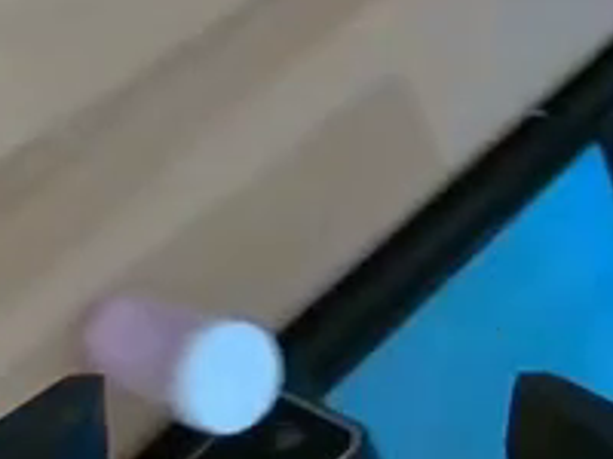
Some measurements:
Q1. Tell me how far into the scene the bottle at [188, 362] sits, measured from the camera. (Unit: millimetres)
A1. 224 millimetres

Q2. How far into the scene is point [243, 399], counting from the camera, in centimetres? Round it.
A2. 23 centimetres

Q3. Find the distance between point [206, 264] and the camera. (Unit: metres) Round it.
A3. 0.30 metres

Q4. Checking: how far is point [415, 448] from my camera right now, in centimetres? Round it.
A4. 153 centimetres

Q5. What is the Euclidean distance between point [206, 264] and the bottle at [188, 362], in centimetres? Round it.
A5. 7 centimetres

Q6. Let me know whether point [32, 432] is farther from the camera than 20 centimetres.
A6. no

